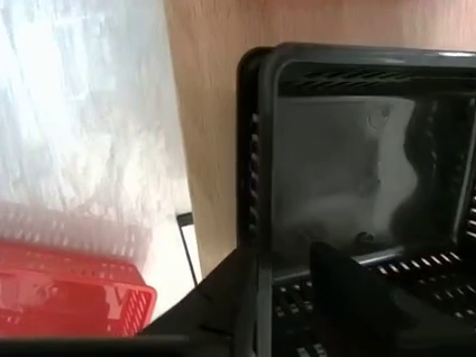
Compared with the fingertips, the black basket near (420,155) sits off to the side by 8 cm to the right.
To point right at the red basket near (1,290), I need to shift 22 cm to the left and 12 cm down.
In the tool frame, the up-or-down offset from the tool line to the black basket near (420,155) is 1 cm up.
